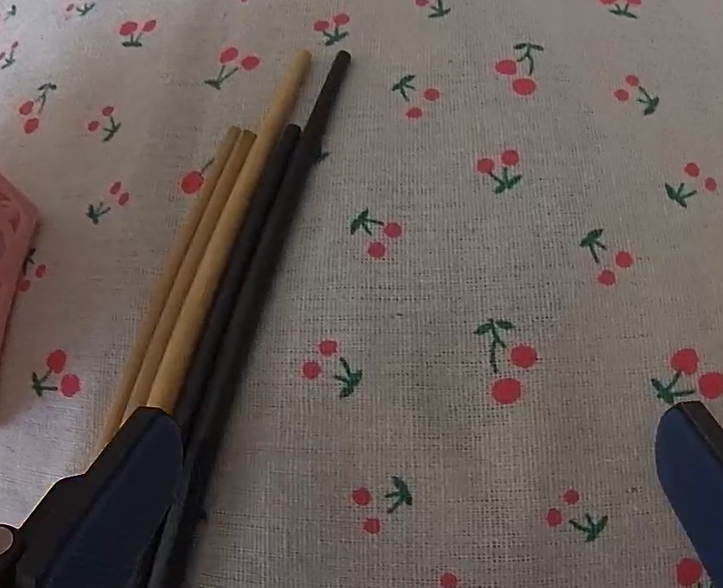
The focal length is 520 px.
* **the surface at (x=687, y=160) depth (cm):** 13.6
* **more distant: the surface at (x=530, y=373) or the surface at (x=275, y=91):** surface at (x=275, y=91)
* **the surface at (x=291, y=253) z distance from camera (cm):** 14.6
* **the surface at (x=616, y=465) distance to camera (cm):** 11.8
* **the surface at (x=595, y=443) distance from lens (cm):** 12.1
